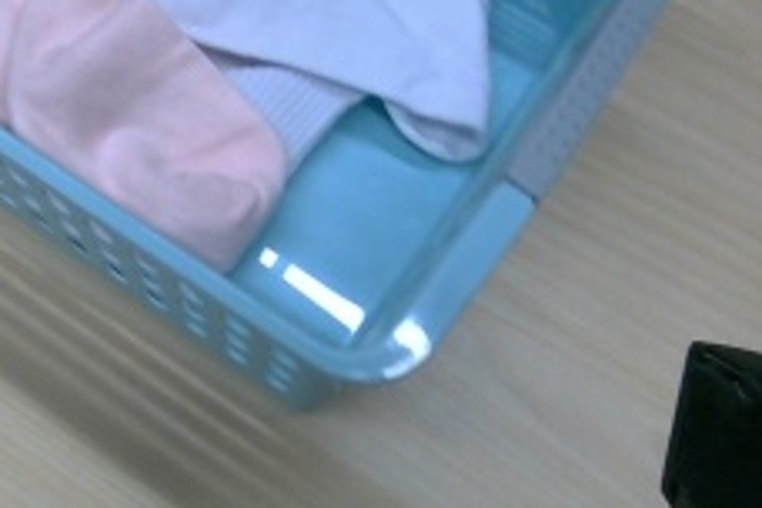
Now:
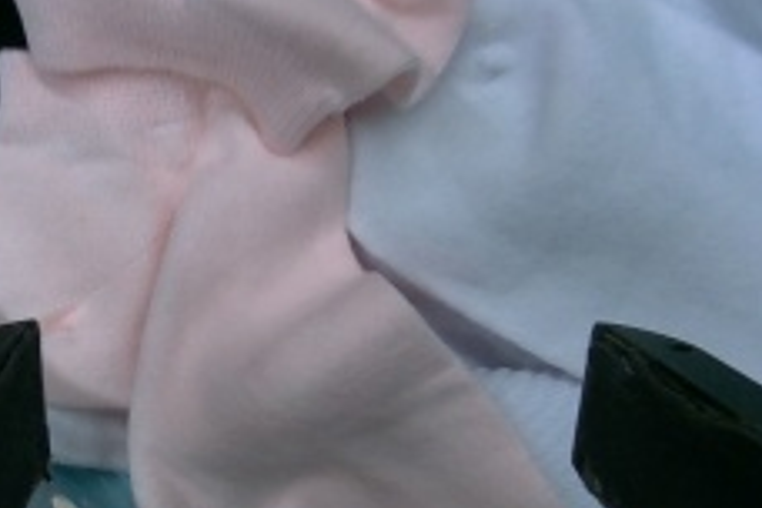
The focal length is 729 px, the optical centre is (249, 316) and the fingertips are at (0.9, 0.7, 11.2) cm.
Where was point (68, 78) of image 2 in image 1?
out of view
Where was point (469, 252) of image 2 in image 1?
[189, 3]
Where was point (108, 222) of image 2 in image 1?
out of view
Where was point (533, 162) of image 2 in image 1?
out of view
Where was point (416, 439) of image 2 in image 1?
[175, 94]
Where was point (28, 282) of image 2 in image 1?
out of view
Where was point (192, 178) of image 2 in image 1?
out of view
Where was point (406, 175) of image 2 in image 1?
out of view
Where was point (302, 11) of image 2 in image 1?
out of view
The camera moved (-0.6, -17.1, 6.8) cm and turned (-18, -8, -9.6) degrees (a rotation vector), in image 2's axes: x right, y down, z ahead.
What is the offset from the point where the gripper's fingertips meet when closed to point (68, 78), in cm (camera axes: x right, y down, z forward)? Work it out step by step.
Match in image 1: out of view, so can't triangulate
Estimated depth: about 14.4 cm
Right of the camera = (x - centre x) * depth / focal length = (68 - 249) * 14.4 / 729 = -3.6 cm
Down from the camera = (y - centre y) * depth / focal length = (78 - 316) * 14.4 / 729 = -4.7 cm
From the fingertips = (right, down, depth) - fingertips = (-3.6, -4.7, 14.4) - (0.9, 0.7, 11.2) = (-4.5, -5.4, 3.2) cm
Between the fingers? no
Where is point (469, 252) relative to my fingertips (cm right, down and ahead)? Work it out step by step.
Match in image 1: (189, 3)
Lens distortion: small
Without the rotation = (189, 3) rotated by (18, 8, 9.6) degrees = (377, -322)
Shift in y = -322 - 252 = -574 px
Pixels from centre = -322 - 316 = -638 px
Depth = (focal length * move down - pixels from centre * move ahead) / shift = (729 * (-17.1) - (-638) * 6.8) / (-574) = (-12465.9 - (-4338.4)) / (-574) = -8127.5 / (-574) = 14.2 cm
Right of the camera = (x - centre x) * depth / focal length = (469 - 249) * 14.2 / 729 = 4.3 cm
Down from the camera = (y - centre y) * depth / focal length = (252 - 316) * 14.2 / 729 = -1.2 cm
From the fingertips = (right, down, depth) - fingertips = (4.3, -1.2, 14.2) - (0.9, 0.7, 11.2) = (3.4, -1.9, 3.0) cm
Between the fingers? no
